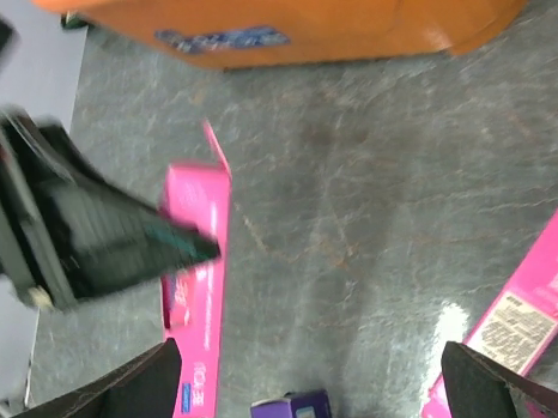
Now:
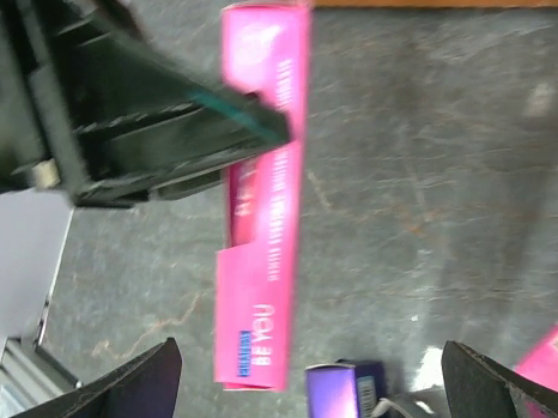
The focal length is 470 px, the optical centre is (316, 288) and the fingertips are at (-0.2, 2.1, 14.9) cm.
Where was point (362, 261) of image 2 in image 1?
[298, 298]
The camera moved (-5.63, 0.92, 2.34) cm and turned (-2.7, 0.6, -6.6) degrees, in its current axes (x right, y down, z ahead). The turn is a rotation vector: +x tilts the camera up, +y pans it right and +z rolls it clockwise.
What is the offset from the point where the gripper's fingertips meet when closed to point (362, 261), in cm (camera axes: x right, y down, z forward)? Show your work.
Same point in image 1: (298, 298)
Lens distortion: small
With the camera's turn undone = (298, 298) rotated by (2.7, -0.6, 6.6) degrees = (293, 273)
Disparity in x = 293 - 362 = -69 px
Pixels from centre = 293 - 316 = -23 px
Depth = (focal length × move right - pixels from centre × move ahead) / disparity = (470 × (-5.63) - (-23) × 2.34) / (-69) = (-2646.1 - (-53.82)) / (-69) = -2592.28 / (-69) = 37.6 cm
Right of the camera = (x - centre x) × depth / focal length = (362 - 316) × 37.6 / 470 = 3.7 cm
Down from the camera = (y - centre y) × depth / focal length = (261 - 288) × 37.6 / 470 = -2.2 cm
Offset = (right, down, depth) - fingertips = (3.7, -2.2, 37.6) - (-0.2, 2.1, 14.9) = (3.9, -4.3, 22.7) cm
If I closed now, would that point be between the fingertips? no
